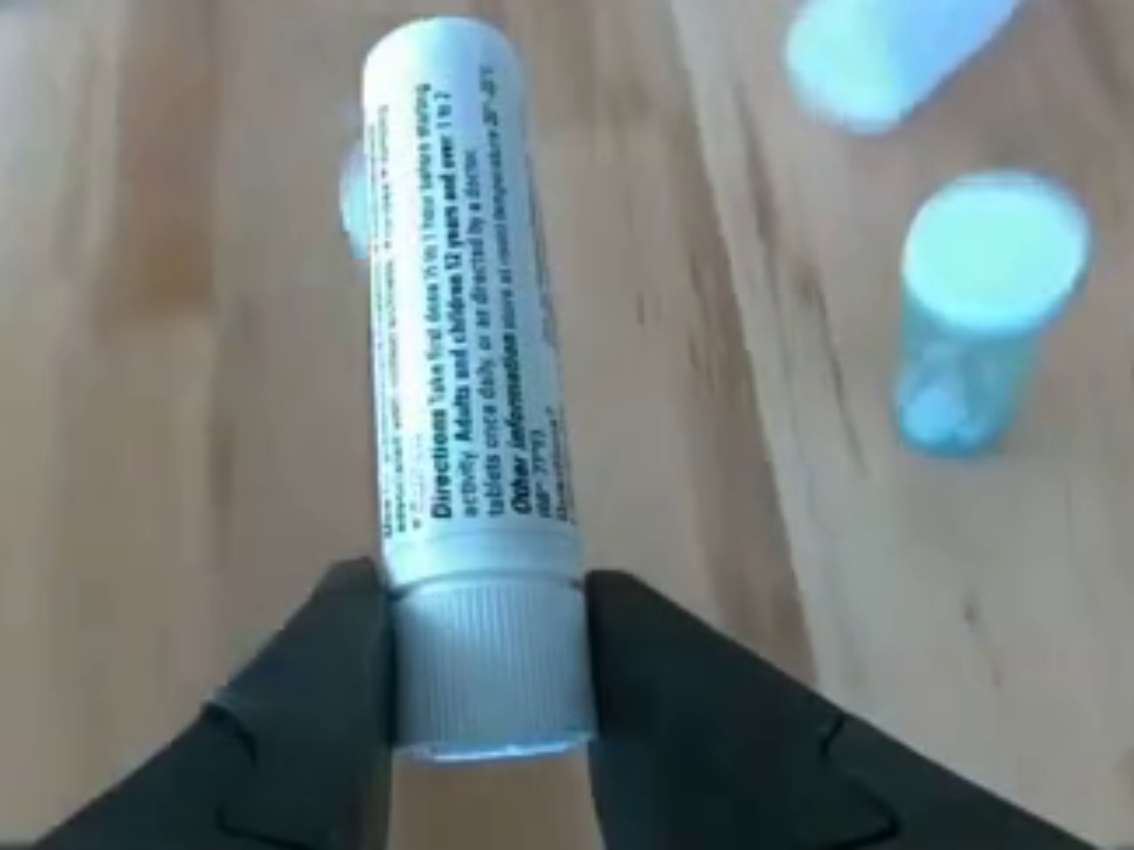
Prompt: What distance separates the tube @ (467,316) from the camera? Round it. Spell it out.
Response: Eleven centimetres

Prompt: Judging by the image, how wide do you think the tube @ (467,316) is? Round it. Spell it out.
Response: Two centimetres

